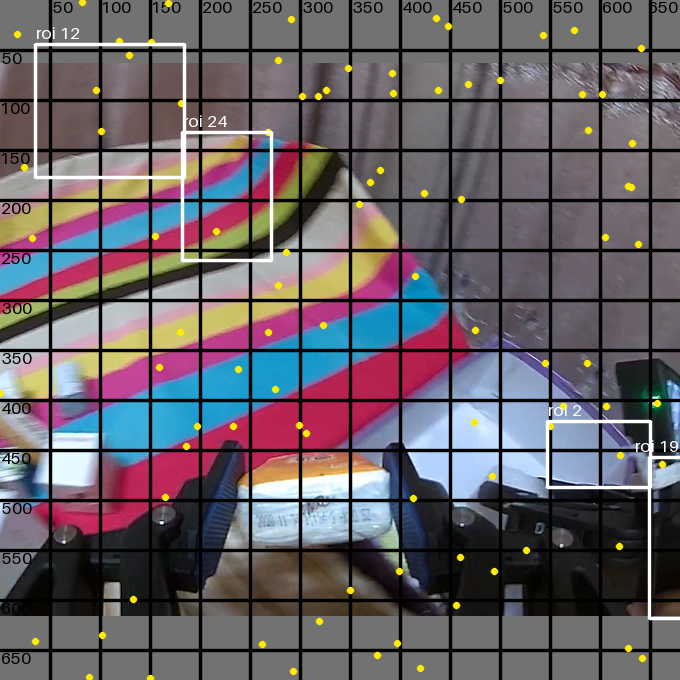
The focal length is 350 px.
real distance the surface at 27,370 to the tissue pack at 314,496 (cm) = 34.0
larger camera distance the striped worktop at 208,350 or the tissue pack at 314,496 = striped worktop
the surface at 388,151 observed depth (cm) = 69.9
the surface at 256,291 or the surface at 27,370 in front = surface at 27,370
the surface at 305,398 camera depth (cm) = 29.4
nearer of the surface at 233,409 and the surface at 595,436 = surface at 233,409
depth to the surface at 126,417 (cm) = 24.0
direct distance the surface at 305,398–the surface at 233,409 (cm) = 6.2
